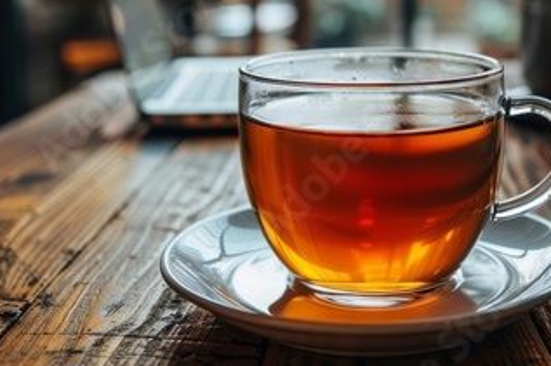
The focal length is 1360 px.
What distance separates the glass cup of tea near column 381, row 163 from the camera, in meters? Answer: 0.468 meters
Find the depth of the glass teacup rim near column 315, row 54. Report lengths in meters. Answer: 0.530 meters
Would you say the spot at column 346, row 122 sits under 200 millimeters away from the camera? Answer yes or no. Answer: no
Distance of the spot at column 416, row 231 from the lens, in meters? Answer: 0.472 meters
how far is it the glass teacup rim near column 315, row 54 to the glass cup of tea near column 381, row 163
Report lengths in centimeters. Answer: 8.0 centimeters
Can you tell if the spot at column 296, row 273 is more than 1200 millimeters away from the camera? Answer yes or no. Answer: no
